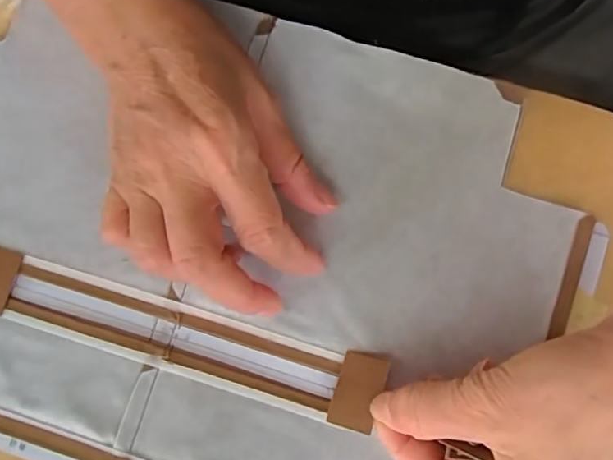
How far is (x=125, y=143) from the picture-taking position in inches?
9.92

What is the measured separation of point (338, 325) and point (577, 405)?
4.50 inches

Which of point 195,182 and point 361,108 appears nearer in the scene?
point 195,182

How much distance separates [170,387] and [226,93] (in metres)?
0.136

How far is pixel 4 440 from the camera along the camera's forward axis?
0.255m

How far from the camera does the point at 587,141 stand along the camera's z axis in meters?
0.300

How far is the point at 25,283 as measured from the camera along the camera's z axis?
27.2cm

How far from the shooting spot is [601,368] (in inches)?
7.40

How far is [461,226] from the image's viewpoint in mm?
287

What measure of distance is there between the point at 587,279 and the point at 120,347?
229 millimetres

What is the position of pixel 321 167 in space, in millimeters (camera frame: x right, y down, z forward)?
(7, -31, 291)

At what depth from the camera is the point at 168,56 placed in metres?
0.243

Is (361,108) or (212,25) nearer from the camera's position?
(212,25)

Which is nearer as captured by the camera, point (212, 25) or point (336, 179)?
point (212, 25)

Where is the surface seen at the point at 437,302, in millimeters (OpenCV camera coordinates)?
(63, 36, 279)

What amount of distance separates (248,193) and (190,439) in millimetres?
117

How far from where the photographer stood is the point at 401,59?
30.1 centimetres

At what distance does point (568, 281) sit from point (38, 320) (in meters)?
0.257

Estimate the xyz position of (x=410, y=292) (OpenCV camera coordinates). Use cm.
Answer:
(5.0, 3.1, 27.9)

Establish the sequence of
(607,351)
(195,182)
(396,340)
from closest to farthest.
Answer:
(607,351) < (195,182) < (396,340)

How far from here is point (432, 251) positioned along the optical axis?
0.931 feet

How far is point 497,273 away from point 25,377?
0.233 m

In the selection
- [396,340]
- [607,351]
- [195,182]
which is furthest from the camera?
[396,340]
